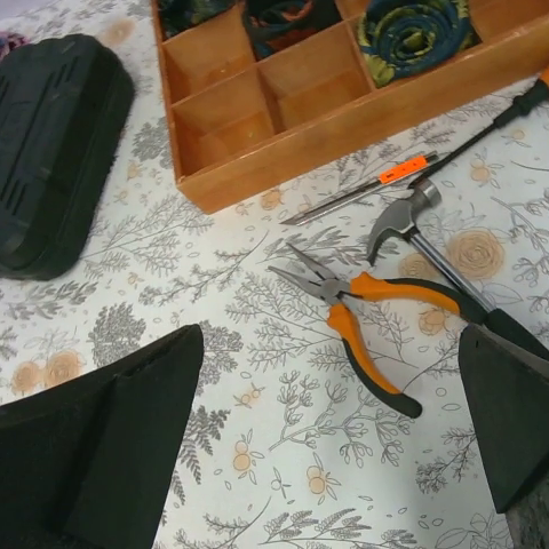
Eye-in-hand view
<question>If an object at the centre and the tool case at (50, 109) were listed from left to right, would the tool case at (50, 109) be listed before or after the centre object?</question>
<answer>before</answer>
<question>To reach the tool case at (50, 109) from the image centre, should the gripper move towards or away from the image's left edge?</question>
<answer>towards</answer>
